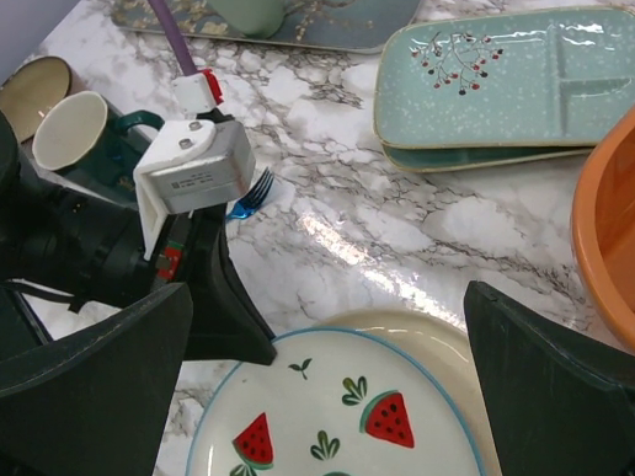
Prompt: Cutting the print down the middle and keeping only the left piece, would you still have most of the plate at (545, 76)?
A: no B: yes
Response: A

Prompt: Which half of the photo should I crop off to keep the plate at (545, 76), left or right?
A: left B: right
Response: A

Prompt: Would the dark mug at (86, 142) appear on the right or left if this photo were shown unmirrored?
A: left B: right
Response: A

